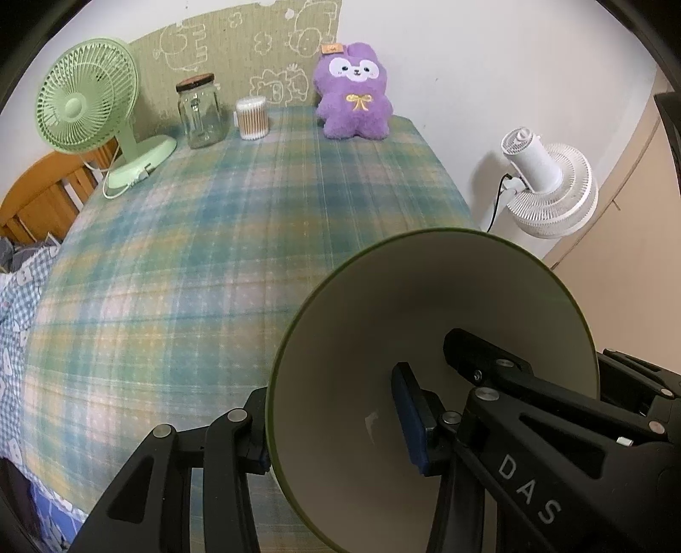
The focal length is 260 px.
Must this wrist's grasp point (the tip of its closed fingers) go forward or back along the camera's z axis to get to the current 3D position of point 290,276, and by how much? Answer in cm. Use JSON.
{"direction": "forward", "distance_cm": 12.4}

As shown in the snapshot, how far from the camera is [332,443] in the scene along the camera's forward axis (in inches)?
3.61

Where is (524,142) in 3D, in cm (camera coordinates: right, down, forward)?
(39.4, -33.6, 39.4)

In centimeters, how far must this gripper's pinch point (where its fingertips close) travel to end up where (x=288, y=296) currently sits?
12.9

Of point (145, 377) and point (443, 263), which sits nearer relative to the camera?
point (443, 263)

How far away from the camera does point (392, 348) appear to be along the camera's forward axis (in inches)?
4.68

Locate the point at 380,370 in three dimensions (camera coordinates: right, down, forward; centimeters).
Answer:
(1.7, 3.4, 11.7)

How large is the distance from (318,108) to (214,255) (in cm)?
33.2

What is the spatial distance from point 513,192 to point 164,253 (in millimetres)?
728

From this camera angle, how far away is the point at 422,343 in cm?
12.1

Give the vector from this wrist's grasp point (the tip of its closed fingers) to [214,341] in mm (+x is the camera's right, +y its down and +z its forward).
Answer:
(-117, 6, 85)

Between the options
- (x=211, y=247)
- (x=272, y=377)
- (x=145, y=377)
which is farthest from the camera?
(x=211, y=247)

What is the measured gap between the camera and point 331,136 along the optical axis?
39.4 cm

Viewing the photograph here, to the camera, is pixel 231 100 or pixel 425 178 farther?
pixel 231 100

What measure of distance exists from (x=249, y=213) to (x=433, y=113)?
0.52 m

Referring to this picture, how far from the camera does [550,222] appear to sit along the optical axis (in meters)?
0.44

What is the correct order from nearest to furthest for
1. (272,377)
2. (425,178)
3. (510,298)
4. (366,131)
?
1. (272,377)
2. (510,298)
3. (425,178)
4. (366,131)

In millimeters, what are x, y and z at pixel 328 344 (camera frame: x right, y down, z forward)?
(-6, 18, 97)

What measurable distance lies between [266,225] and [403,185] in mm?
200

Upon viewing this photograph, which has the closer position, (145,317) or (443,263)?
(443,263)

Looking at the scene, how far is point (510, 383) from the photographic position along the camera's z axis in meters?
0.06

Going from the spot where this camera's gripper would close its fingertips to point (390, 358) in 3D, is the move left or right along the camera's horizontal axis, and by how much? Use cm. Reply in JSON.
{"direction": "right", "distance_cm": 2.2}

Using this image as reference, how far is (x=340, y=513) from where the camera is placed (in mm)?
67

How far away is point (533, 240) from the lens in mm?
957

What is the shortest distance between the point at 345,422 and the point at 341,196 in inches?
11.20

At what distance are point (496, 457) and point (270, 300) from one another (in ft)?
0.74

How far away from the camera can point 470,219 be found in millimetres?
324
